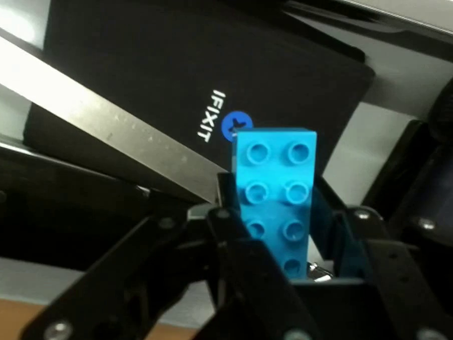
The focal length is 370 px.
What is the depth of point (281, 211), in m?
0.16
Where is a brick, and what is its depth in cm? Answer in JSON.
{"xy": [277, 165], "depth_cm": 15.3}
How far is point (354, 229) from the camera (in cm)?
12.1
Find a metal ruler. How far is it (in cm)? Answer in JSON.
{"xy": [109, 125], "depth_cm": 25.1}
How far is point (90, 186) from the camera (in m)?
0.26
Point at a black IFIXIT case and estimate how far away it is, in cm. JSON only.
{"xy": [164, 65], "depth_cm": 24.3}
